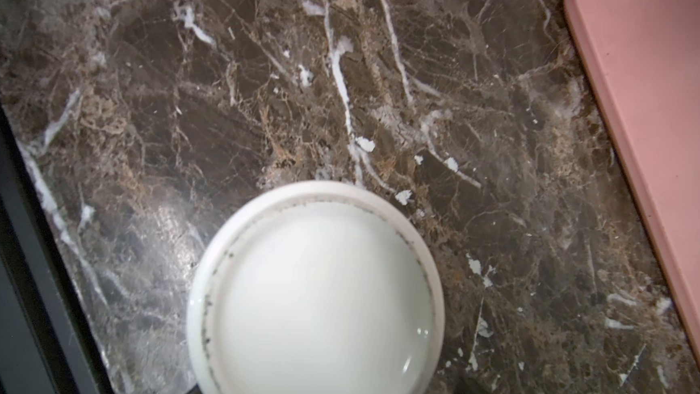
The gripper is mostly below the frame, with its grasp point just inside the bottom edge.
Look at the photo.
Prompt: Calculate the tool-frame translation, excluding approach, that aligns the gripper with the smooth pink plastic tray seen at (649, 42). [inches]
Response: Right 9.2in / up 4.6in

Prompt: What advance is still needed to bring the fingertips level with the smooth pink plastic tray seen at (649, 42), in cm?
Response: 17.5cm

